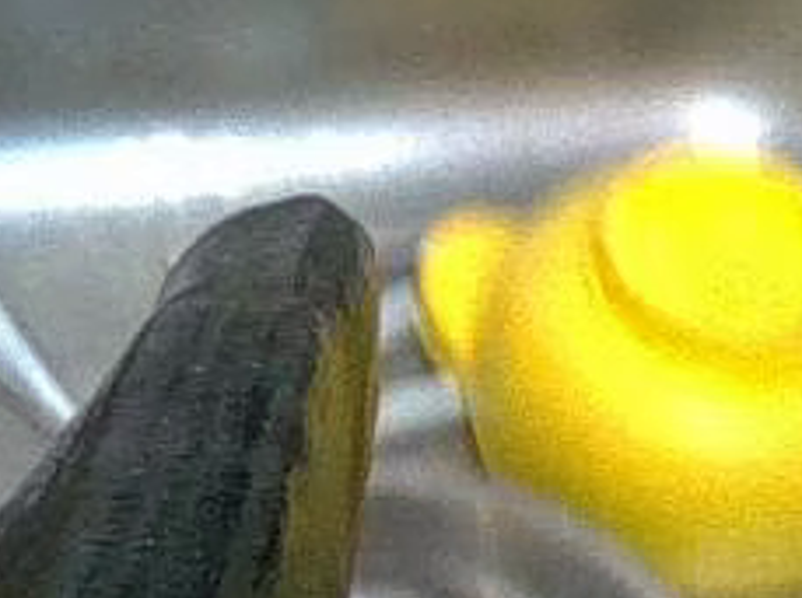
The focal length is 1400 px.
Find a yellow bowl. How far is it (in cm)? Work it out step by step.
Position in the image: (635, 333)
Opposite edges: (631, 165), (657, 570)
Apparent size = √((657 − 631)² + (570 − 165)²) = 406 px
Physical size ≈ 9.2 cm
Distance from the camera = focal length × physical size / apparent size = 1400 × 9.2 / 406 = 31.7 cm
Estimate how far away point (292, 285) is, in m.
0.084
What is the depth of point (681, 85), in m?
0.393
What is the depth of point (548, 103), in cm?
39.0
